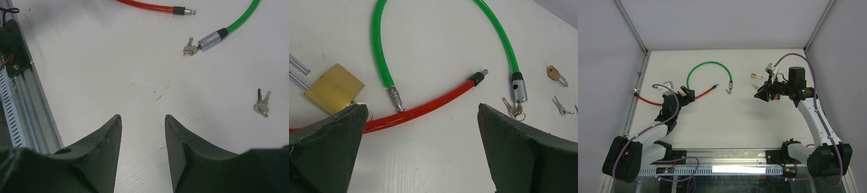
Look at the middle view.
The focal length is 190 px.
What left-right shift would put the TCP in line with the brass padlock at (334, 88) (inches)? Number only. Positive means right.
-3.5
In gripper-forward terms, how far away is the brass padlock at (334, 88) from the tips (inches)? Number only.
1.6
